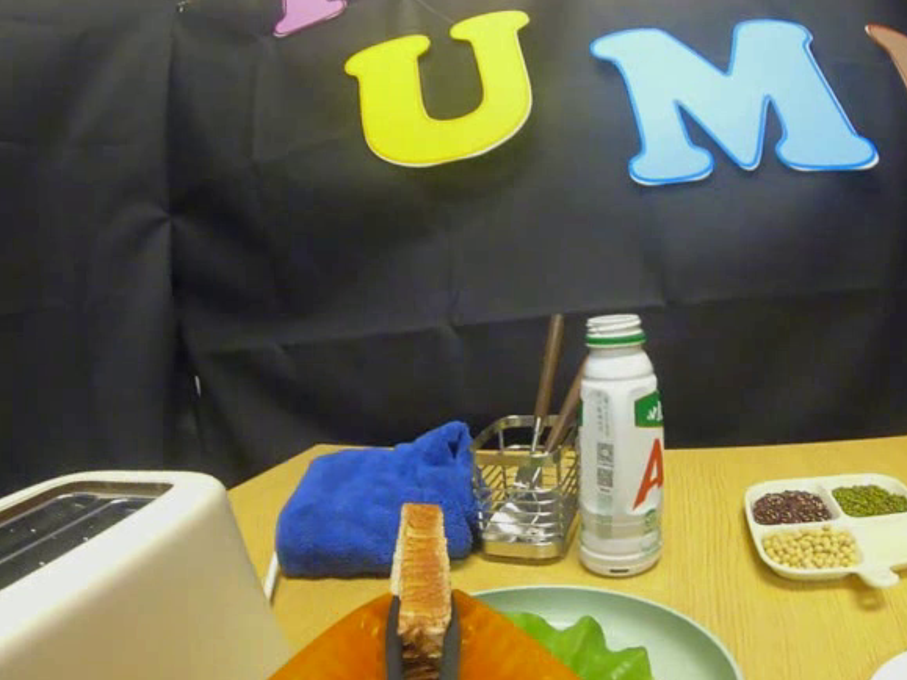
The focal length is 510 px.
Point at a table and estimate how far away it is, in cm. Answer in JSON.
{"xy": [791, 580], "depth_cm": 26.8}
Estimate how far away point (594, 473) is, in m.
0.330
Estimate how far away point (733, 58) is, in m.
0.474
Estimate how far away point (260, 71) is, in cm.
81.7
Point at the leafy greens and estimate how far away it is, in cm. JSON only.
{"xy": [592, 658], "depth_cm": 21.3}
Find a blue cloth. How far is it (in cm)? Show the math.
Position in the image: (365, 517)
Opposite edges: (276, 537), (484, 483)
Apparent span = sqrt((484 - 276)**2 + (537 - 483)**2) = 215 px
Physical span ~ 17.4 cm
Distance = focal length * physical span / apparent span = 510 * 17.4 / 215 = 41.3 cm
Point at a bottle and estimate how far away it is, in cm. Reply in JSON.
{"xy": [621, 447], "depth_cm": 31.5}
